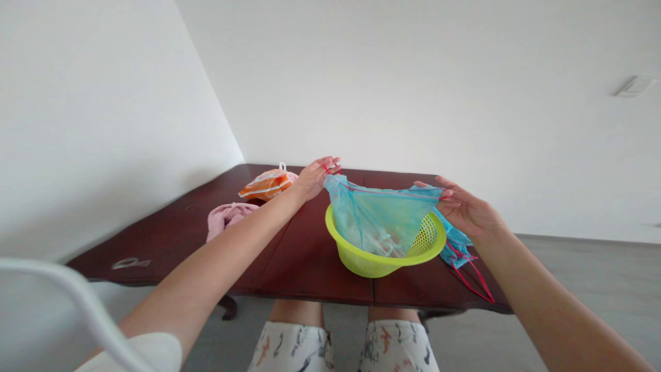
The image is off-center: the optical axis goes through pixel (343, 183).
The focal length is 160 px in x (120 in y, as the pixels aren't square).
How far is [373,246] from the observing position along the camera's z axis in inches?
14.80

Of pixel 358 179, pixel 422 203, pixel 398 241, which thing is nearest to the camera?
pixel 422 203

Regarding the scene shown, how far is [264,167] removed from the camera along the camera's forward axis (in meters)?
1.363

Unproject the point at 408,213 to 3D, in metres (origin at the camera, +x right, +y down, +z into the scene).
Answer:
(0.144, 0.089, 0.358)

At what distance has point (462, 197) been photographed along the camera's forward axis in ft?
1.029

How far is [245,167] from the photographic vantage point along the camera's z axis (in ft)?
3.904

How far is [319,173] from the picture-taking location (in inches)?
15.46

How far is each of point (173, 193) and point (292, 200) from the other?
0.675 m

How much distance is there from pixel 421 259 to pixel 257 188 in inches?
24.70

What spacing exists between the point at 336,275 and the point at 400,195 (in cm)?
33.2

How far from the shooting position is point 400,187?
0.880m

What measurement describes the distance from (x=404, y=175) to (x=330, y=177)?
61.6cm

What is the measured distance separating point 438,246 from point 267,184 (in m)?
0.612

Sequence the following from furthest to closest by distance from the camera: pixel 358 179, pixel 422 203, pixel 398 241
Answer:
pixel 358 179
pixel 398 241
pixel 422 203

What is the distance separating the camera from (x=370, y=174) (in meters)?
0.932

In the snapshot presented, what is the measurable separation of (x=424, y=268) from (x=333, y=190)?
0.415m

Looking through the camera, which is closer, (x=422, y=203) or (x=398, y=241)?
(x=422, y=203)

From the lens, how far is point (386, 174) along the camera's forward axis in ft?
2.933

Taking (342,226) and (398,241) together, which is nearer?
(342,226)

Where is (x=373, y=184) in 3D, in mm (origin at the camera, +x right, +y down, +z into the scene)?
(169, 10, 919)

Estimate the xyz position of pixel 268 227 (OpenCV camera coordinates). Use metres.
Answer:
(-0.152, 0.117, 0.320)

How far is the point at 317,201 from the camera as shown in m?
0.639
